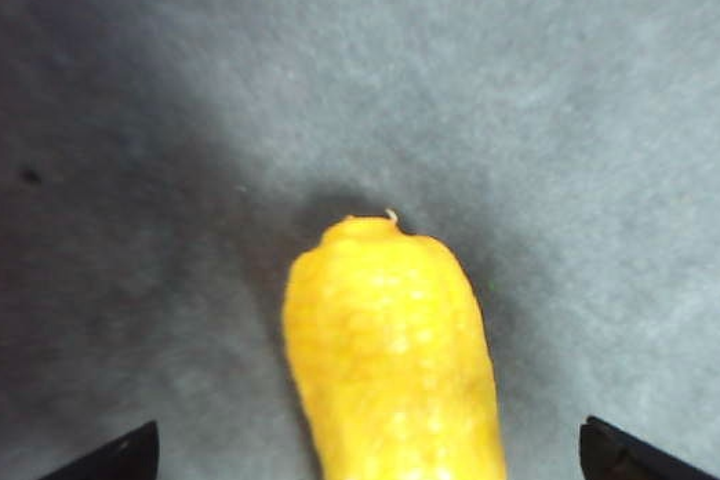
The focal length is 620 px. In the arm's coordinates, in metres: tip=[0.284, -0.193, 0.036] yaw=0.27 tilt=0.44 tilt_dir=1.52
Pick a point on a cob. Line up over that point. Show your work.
Cob: pixel (402, 437)
Where the gripper would land: (371, 441)
Error right in the image ≈ 0.005 m
Error up in the image ≈ 0.002 m
Image right, in the arm's axes = (cos(yaw), sin(yaw)) = (cos(0.27), sin(0.27)) = (0.964, 0.267)
Image up, in the arm's axes = (-sin(yaw), cos(yaw)) = (-0.267, 0.964)
Move = error right * image right + error up * image up = 0.005 * (0.964, 0.267) + 0.002 * (-0.267, 0.964) = (0.004, 0.003) m
Goal = tip + move = (0.284, -0.193) + (0.004, 0.003) = (0.288, -0.190) m
Distance to move = sqrt(0.004^2 + 0.003^2) = 0.005 m
Already lined up (within 0.02 m)? 0.005 < 0.02, so yes
